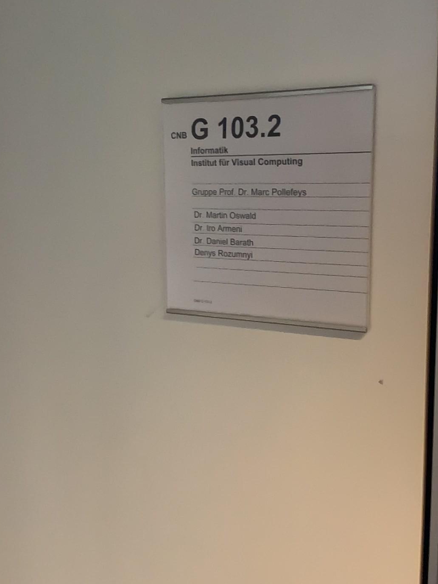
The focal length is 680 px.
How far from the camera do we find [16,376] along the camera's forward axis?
0.83 metres

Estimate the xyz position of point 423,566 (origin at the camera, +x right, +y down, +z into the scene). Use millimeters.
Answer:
(186, 250, 618)

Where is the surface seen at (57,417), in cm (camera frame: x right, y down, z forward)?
(-19, 15, 80)

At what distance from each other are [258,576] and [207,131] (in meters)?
0.45

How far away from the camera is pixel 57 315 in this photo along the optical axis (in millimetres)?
780

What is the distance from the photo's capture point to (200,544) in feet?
2.39

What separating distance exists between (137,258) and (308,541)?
331 millimetres

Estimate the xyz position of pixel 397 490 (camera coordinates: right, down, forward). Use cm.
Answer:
(16, 18, 62)

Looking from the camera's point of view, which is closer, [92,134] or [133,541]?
[92,134]

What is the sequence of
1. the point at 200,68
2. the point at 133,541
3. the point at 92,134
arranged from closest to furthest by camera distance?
the point at 200,68, the point at 92,134, the point at 133,541

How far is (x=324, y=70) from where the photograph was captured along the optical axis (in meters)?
0.59

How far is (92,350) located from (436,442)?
38 centimetres

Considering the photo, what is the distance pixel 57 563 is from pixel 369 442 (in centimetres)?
44

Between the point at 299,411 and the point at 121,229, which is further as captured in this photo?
the point at 121,229

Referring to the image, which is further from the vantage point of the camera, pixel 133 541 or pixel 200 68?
pixel 133 541

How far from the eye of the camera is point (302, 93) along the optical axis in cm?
61

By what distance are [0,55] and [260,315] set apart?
0.42m

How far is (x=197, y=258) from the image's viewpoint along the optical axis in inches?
26.9

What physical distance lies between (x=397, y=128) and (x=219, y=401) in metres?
0.32

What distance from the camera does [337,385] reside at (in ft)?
2.07

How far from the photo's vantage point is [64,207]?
751 mm

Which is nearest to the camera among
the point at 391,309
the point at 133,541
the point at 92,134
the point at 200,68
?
the point at 391,309

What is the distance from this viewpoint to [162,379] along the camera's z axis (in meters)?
0.72
